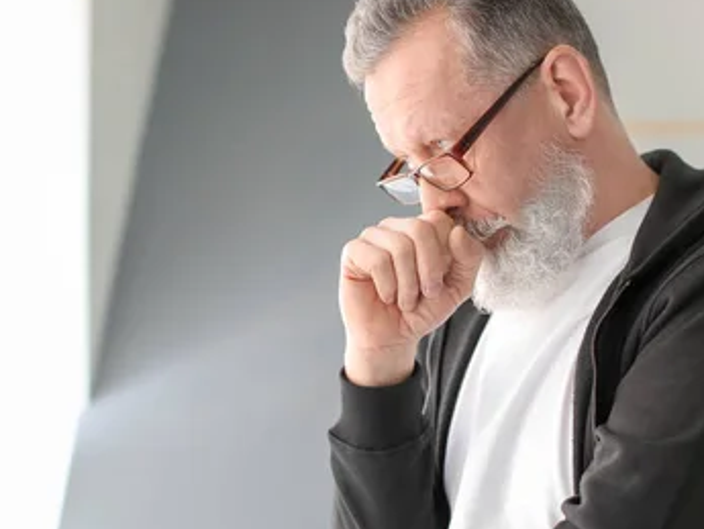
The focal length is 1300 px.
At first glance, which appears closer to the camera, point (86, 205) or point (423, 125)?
point (423, 125)

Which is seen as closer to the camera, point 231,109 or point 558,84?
point 558,84

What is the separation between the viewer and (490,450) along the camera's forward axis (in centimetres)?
116

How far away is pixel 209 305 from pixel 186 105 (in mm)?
403

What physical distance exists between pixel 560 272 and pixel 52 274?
1.03m

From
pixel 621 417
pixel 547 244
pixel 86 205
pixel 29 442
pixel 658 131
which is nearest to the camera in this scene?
pixel 621 417

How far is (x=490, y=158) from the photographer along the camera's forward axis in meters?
1.17

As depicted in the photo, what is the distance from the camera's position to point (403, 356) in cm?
123

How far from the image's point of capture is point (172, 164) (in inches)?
98.9

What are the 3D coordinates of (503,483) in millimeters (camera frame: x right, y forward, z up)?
(136, 1155, -196)

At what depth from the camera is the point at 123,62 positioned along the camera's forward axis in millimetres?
2392

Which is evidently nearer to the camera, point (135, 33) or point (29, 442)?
point (29, 442)

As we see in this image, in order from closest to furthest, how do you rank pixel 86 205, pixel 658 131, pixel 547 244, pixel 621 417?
pixel 621 417
pixel 547 244
pixel 86 205
pixel 658 131

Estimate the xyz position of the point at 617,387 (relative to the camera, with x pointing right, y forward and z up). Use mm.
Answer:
(217, 1052, -100)

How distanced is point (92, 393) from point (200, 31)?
0.75 m

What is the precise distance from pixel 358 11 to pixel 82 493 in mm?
1371

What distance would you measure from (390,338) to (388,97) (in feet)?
0.73

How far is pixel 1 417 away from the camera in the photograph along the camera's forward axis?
5.54ft

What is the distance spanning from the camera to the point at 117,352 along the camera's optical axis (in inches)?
94.5

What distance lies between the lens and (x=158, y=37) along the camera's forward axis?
2575mm

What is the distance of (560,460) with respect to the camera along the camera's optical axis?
3.61ft

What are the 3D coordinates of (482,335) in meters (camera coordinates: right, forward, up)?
(0.13, 1.30, -0.07)

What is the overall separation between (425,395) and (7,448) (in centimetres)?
66
